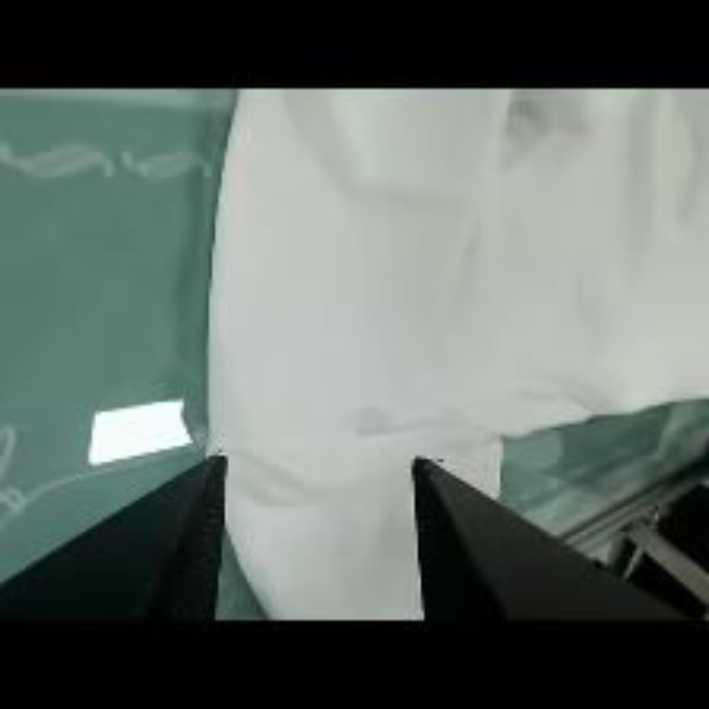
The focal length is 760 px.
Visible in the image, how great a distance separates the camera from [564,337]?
0.441 m

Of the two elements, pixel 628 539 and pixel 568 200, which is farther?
pixel 628 539

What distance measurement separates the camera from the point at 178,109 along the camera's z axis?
0.232 m

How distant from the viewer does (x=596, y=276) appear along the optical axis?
1.438ft

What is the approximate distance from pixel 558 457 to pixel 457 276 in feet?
0.689

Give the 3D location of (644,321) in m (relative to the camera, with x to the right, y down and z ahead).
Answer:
(0.207, -0.030, 0.502)

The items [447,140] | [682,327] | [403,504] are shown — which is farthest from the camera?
[682,327]

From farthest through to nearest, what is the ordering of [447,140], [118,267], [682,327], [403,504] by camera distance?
[682,327]
[403,504]
[447,140]
[118,267]

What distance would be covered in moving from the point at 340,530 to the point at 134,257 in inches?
7.38

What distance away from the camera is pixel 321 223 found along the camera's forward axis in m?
0.288

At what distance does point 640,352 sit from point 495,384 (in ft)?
0.526

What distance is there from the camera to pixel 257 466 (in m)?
0.315

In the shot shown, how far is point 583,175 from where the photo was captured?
0.391 m

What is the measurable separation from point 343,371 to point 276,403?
0.117 ft

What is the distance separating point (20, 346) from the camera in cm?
22.8

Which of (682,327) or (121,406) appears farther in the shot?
(682,327)

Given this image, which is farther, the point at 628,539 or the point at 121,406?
the point at 628,539

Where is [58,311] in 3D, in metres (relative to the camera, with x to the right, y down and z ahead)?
(-0.083, -0.017, 0.232)

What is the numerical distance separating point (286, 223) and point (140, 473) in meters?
0.106

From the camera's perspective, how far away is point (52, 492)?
25.5cm

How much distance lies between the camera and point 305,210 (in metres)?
0.281

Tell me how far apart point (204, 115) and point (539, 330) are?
24.6 cm

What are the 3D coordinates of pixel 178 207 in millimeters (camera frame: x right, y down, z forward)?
(-49, -51, 245)
